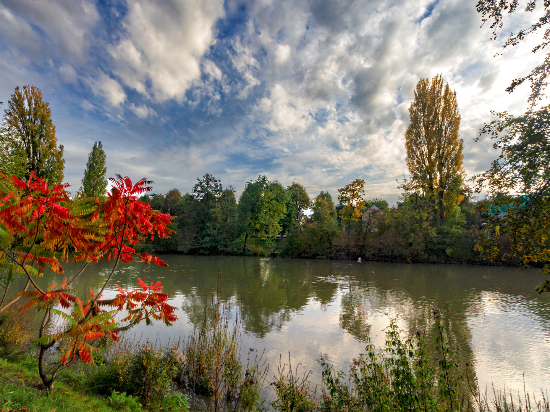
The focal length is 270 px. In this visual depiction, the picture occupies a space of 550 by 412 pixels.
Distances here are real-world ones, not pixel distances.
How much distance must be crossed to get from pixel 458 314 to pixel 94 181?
40.9 metres

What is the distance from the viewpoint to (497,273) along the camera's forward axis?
23198 millimetres

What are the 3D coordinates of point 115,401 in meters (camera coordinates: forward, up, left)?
(3.80, -2.94, 2.40)

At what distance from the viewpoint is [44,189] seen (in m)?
3.14

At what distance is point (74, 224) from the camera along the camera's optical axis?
127 inches

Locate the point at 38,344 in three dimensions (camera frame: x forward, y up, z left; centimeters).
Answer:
(282, -158, 271)

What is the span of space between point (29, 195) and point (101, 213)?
90cm

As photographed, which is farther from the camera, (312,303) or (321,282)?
(321,282)

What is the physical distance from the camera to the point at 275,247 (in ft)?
124

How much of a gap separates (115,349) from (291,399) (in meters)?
4.36

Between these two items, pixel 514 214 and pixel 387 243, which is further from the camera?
pixel 387 243

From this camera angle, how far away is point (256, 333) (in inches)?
325

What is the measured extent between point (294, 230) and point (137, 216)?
33.9 metres

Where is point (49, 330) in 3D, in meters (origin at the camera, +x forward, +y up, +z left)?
(7.01, -3.52, 6.40)

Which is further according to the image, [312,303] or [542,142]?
[312,303]

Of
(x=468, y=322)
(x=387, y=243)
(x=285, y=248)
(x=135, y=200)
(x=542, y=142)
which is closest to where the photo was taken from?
(x=135, y=200)

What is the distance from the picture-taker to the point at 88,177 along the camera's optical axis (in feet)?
114

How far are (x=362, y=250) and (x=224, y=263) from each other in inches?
640

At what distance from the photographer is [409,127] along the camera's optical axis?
1220 inches

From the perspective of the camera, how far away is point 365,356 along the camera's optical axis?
22.4 feet

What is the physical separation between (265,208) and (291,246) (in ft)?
21.3

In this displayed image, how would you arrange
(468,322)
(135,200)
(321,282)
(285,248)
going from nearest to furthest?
(135,200) < (468,322) < (321,282) < (285,248)

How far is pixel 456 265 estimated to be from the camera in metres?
28.1
